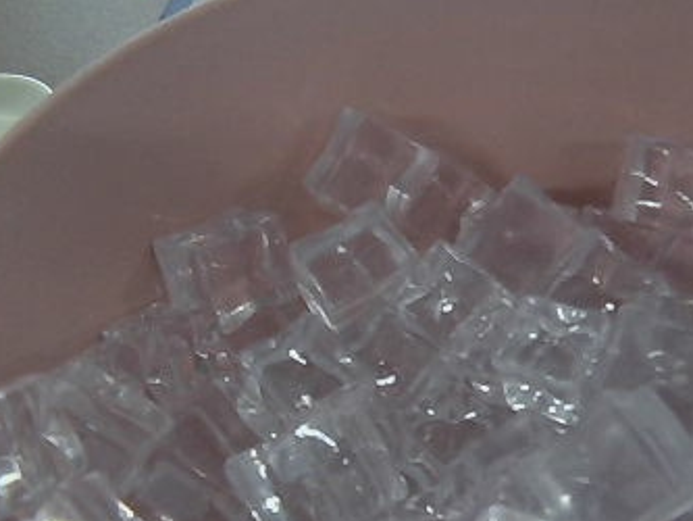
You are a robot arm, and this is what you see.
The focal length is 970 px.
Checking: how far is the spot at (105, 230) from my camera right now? 21.3 cm
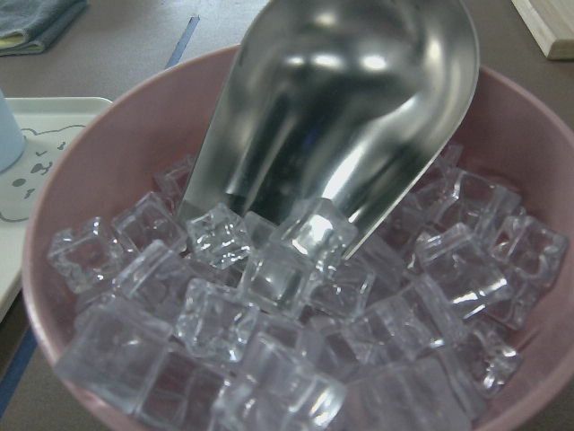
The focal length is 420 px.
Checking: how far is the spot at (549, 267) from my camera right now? 15.0 cm
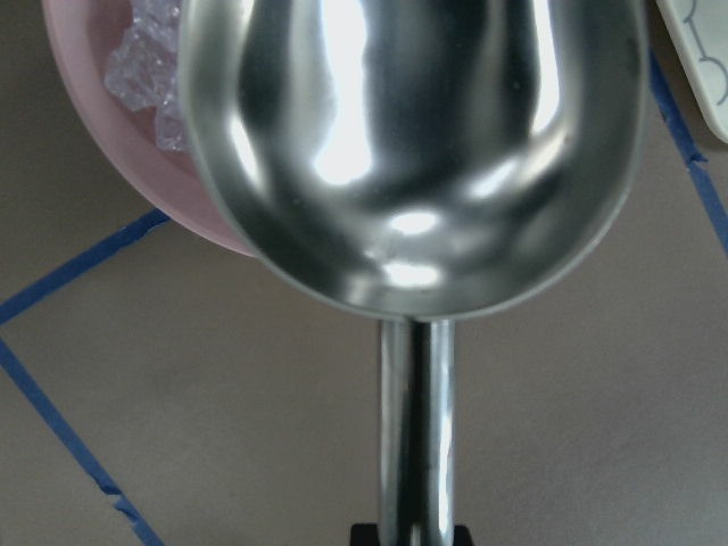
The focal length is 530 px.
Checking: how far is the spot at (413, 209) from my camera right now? 12.1 cm
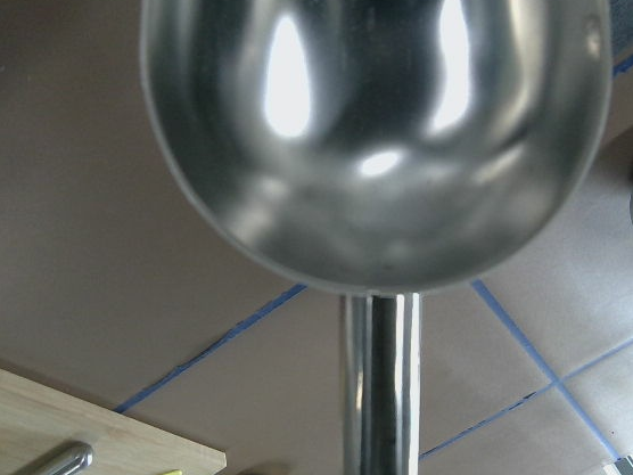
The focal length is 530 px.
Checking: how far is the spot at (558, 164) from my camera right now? 12.6 cm
